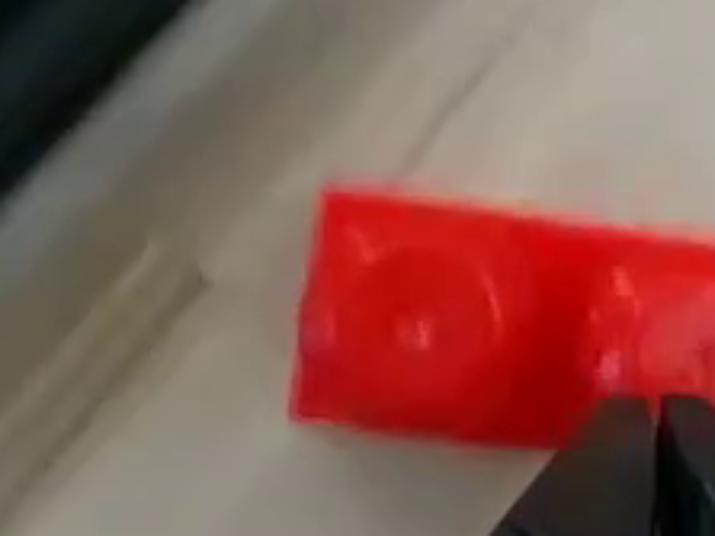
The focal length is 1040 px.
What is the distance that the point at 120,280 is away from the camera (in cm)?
15.3

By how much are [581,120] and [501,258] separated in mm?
30

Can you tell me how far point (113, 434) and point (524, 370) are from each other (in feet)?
0.196

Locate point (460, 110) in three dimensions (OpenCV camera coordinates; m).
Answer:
(0.015, -0.022, 0.148)

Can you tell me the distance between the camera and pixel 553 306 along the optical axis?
13.0 cm

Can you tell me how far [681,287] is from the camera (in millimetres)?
122

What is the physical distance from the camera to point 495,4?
0.148m

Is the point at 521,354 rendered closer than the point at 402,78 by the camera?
Yes

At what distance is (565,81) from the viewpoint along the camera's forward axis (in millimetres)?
147

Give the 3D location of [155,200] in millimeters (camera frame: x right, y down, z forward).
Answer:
(-27, -9, 153)

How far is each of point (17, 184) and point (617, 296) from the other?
0.084 meters

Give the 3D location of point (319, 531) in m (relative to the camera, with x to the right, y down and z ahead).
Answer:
(-0.005, 0.037, 0.150)

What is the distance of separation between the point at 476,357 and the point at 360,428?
0.019 m

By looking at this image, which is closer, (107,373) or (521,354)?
(521,354)

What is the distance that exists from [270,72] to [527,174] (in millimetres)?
39

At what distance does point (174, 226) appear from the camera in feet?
0.500

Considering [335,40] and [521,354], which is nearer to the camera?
[521,354]

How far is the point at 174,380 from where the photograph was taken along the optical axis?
153 millimetres

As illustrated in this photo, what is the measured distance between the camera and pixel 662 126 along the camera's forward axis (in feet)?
0.476

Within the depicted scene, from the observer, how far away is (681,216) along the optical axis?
14.5 cm

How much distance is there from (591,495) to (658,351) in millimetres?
47
